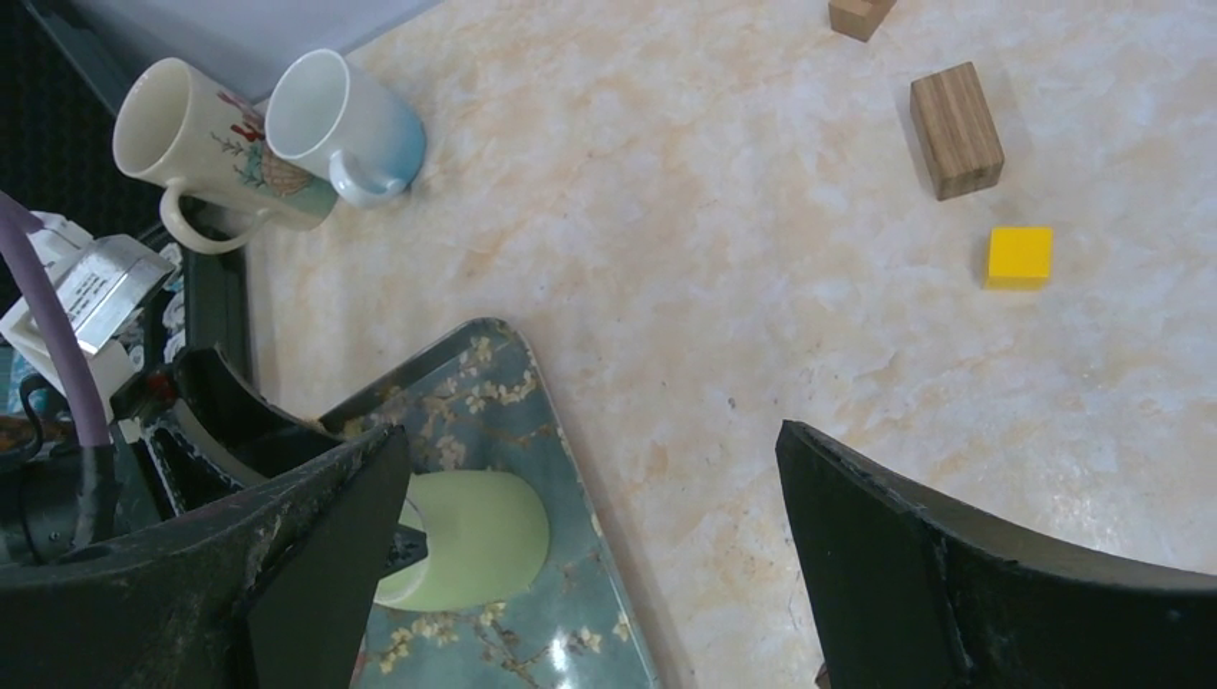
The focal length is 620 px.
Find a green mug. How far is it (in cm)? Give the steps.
Pixel: (474, 538)
Edge pixels: (462, 470), (462, 609)
Size in pixels = 609 − 470 = 139 px
Actual size ≈ 7.6 cm
Depth = focal length × actual size ÷ size in pixels = 620 × 7.6 ÷ 139 = 33.9 cm
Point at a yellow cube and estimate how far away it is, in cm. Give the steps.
Pixel: (1021, 257)
Edge pixels: (1018, 227), (1018, 289)
Size in pixels = 289 − 227 = 62 px
Actual size ≈ 3.0 cm
Depth = focal length × actual size ÷ size in pixels = 620 × 3.0 ÷ 62 = 30.0 cm
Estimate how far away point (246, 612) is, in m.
0.080
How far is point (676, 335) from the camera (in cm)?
39.2
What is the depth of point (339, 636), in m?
0.109
